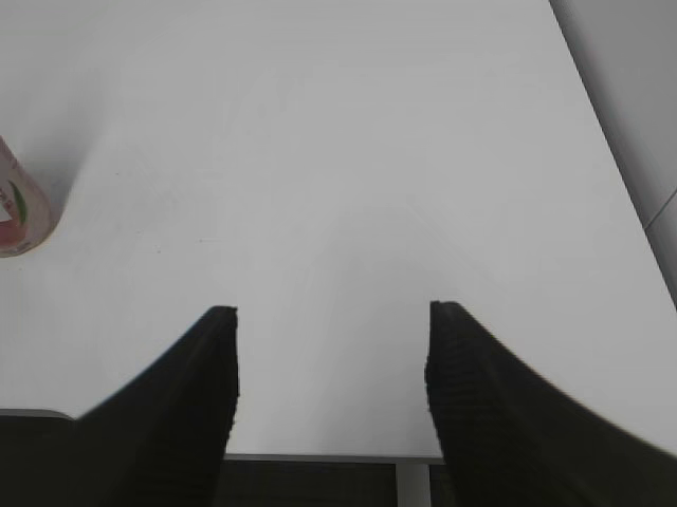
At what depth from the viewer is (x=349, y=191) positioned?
45.8cm

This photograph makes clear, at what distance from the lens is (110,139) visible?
491 millimetres

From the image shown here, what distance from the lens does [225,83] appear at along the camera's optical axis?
1.778 ft

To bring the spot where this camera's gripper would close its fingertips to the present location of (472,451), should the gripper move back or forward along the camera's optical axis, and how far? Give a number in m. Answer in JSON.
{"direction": "back", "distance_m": 0.030}

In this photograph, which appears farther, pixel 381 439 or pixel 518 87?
pixel 518 87

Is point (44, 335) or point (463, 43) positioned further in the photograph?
point (463, 43)

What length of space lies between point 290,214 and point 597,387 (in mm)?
263

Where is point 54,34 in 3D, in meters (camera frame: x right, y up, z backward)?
(-0.322, 0.224, -0.588)

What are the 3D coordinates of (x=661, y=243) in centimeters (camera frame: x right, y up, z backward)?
(28.4, -0.9, -46.5)

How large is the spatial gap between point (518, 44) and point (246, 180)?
0.35 meters

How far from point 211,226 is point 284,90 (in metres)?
0.18

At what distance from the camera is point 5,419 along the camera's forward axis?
34.4 centimetres

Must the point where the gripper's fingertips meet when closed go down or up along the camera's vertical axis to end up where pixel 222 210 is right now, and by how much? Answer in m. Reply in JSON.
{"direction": "up", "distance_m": 0.045}

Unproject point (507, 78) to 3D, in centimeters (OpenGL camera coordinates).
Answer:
(17.6, 16.5, -55.4)

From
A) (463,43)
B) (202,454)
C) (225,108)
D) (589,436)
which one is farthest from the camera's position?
(463,43)

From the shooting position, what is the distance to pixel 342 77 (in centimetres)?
55.2

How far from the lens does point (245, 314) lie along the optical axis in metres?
0.39

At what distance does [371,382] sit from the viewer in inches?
14.01

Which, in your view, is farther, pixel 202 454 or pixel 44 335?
pixel 44 335

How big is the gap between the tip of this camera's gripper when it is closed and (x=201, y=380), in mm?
38

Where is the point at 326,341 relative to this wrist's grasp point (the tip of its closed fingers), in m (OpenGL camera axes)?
(-0.009, -0.052, -0.252)

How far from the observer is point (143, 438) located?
7.0 cm

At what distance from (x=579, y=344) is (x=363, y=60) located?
1.192ft

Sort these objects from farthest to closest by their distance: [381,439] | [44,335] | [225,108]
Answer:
[225,108] > [44,335] > [381,439]

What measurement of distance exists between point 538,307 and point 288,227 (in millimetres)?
206

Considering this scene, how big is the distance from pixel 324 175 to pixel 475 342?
1.252 feet

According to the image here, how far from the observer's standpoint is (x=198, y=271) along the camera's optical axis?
16.01 inches
